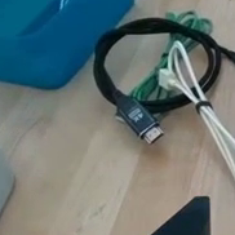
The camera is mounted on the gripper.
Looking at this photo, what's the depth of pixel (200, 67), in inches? Approx. 15.3in.
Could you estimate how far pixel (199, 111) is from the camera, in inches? Approx. 12.5in.
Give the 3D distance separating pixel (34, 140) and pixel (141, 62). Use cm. Approx. 12.4cm.
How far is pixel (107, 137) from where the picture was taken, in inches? Approx. 14.1in.
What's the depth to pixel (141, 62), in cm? Approx. 41.7cm.
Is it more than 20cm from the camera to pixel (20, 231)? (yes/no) Yes.
